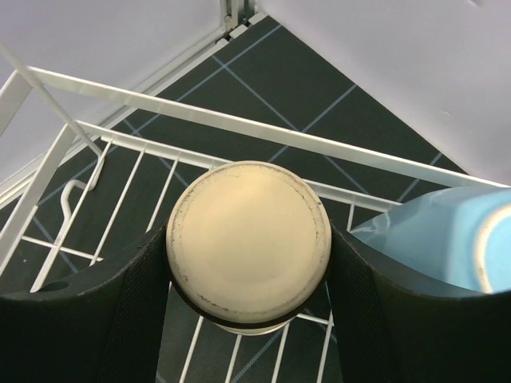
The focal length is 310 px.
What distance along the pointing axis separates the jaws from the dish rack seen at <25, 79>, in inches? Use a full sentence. To be level with the dish rack seen at <25, 79>, the gripper must still advance 3.1in.
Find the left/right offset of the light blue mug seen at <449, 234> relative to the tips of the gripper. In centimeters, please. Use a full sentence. The side-to-side move that centers the gripper on the light blue mug seen at <449, 234> is 6.8cm to the right.
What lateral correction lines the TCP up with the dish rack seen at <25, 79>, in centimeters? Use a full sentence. The arm's lateral step to align the jaws with the dish rack seen at <25, 79> is 12.5cm to the left.
